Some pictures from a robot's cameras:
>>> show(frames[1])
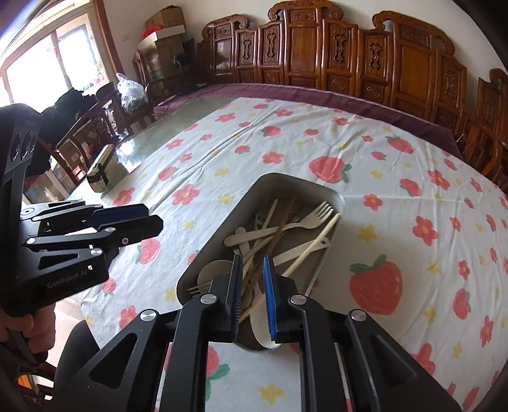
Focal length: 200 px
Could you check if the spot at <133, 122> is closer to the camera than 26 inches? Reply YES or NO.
NO
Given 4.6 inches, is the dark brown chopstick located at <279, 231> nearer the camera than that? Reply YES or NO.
NO
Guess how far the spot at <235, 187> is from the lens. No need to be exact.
approx. 14 inches
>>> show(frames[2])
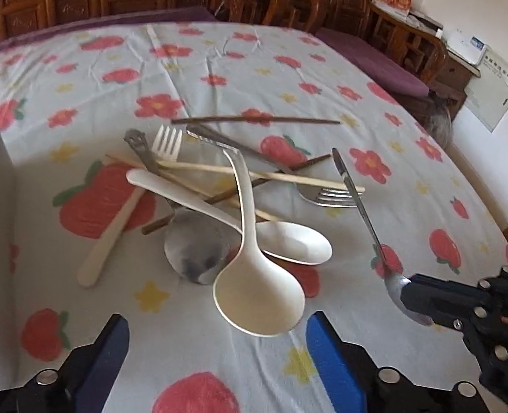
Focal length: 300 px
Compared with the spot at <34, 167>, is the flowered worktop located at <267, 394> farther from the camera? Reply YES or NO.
NO
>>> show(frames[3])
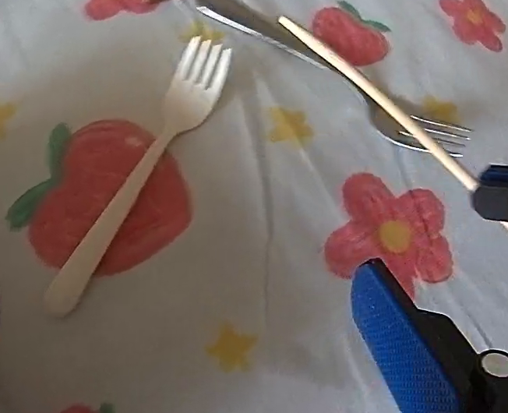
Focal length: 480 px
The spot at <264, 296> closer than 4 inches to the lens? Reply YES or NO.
NO
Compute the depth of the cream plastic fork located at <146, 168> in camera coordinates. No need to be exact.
approx. 9 inches
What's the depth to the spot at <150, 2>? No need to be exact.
approx. 10 inches
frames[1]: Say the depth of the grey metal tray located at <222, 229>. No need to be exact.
approx. 9 inches
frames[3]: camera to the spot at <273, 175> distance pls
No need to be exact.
approx. 9 inches
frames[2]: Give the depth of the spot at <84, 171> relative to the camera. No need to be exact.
approx. 9 inches
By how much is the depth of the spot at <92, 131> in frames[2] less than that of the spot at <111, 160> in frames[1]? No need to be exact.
9 inches
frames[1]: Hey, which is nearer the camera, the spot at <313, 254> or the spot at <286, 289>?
the spot at <286, 289>
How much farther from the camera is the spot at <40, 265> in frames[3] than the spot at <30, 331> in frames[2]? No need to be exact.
3 inches
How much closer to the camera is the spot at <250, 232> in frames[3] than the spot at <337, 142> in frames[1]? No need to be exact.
7 inches
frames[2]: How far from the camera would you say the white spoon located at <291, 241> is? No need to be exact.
approx. 8 inches
